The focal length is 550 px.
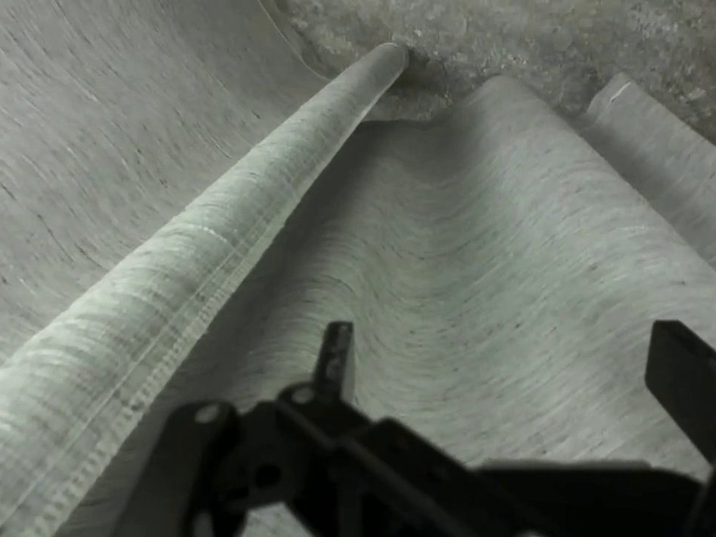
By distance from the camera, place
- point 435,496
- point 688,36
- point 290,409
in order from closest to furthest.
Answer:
point 435,496 < point 290,409 < point 688,36

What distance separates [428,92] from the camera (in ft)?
4.087

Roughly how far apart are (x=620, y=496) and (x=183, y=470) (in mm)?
72

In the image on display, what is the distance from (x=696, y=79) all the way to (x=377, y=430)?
4.426ft

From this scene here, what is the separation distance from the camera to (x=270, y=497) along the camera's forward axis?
0.385 ft

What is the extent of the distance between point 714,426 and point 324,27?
124.5 centimetres

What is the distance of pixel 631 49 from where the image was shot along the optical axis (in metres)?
1.137

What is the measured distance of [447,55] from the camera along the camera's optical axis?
120.2 centimetres

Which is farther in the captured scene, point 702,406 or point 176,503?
point 702,406

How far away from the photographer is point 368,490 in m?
0.090

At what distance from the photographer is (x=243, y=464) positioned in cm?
11.2

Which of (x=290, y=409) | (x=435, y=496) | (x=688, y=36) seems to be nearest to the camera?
(x=435, y=496)

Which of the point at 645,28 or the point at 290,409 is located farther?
the point at 645,28

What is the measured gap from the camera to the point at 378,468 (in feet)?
0.284

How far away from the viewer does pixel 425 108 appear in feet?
4.142

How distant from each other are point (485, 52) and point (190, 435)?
4.055ft

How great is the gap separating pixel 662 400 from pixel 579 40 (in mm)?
1195

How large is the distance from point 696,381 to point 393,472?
0.089 metres

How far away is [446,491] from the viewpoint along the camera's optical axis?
80mm

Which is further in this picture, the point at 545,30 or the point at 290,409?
the point at 545,30

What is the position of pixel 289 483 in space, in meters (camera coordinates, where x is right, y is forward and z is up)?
(-0.014, 0.117, -0.046)

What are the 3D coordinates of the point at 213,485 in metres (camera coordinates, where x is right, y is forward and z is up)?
(-0.025, 0.099, -0.038)

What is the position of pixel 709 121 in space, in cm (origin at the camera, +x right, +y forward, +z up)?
(78.6, 117.7, 32.8)
